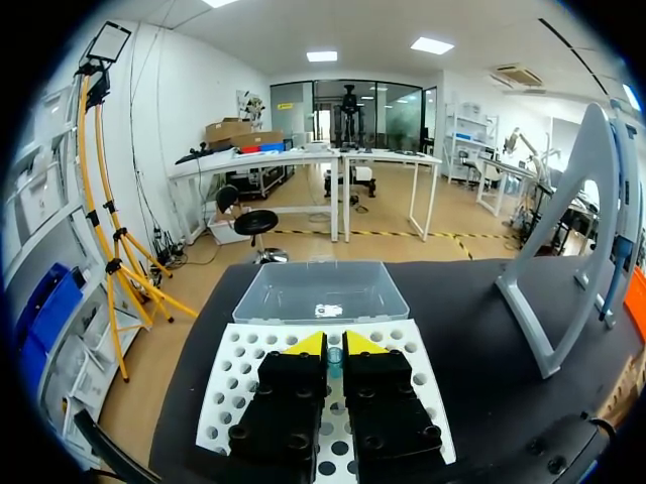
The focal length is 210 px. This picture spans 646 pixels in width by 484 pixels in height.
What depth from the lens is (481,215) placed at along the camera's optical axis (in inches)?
94.95

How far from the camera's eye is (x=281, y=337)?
0.123m

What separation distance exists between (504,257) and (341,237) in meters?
1.618

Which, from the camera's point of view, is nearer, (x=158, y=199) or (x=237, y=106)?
(x=158, y=199)

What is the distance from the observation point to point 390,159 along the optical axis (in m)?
1.405

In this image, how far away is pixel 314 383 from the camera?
71 mm

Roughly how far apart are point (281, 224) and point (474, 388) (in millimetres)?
2192

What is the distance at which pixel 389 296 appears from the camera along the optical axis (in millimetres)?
192

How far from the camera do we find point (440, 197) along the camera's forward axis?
2.915m

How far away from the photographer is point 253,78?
313.0 cm

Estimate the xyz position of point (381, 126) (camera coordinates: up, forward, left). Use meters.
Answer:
(3.240, 4.718, -1.204)

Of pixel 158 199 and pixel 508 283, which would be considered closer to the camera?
pixel 508 283

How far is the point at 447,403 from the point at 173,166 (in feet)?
8.652

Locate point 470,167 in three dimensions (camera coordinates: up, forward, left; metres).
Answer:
(1.653, 3.312, -2.658)

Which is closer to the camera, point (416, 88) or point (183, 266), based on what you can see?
point (183, 266)

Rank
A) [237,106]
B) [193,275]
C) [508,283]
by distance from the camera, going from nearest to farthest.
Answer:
[508,283] < [193,275] < [237,106]

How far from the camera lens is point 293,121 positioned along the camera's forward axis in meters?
4.699

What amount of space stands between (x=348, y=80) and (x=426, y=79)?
1966mm

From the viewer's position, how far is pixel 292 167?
397.4cm

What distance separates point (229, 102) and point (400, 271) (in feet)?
12.535

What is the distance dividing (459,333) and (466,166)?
4566 millimetres

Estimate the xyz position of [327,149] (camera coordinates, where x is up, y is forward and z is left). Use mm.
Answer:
(758, 1446, 47)

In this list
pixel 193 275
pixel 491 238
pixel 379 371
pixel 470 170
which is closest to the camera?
pixel 379 371
